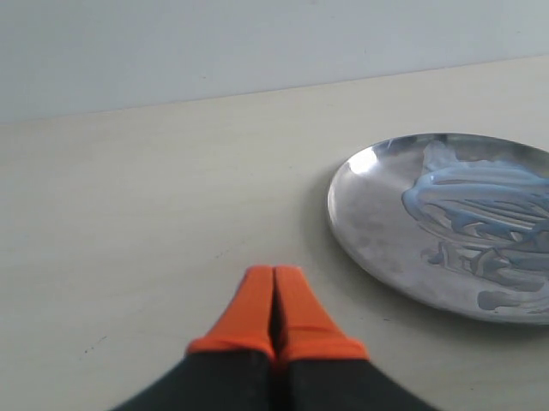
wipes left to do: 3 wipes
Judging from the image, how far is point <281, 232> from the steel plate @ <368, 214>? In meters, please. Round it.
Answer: 0.08
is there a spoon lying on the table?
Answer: no, there's no spoon on the table.
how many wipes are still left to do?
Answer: 3 wipes left
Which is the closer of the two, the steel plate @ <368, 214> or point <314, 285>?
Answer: point <314, 285>
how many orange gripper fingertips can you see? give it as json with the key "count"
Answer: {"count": 2}
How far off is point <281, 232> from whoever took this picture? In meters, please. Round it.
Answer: 0.39
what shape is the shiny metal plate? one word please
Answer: round
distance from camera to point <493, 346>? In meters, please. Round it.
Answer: 0.28
